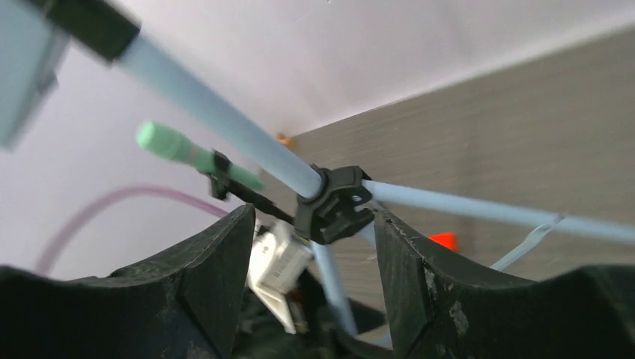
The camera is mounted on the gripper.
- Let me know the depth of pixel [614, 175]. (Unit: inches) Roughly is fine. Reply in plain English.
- Pixel [614, 175] appears at a camera distance of 14 inches.
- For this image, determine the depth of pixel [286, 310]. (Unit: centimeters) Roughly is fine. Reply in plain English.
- The camera sees pixel [286, 310] at a depth of 23 centimeters.
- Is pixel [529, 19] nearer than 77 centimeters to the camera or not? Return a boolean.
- true
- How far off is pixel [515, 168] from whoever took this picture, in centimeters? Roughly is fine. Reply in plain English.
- In camera coordinates, pixel [515, 168] has a depth of 43 centimeters.
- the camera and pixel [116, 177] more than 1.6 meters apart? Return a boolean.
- false
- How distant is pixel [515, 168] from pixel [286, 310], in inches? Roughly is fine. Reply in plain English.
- The distance separating pixel [286, 310] and pixel [515, 168] is roughly 14 inches.
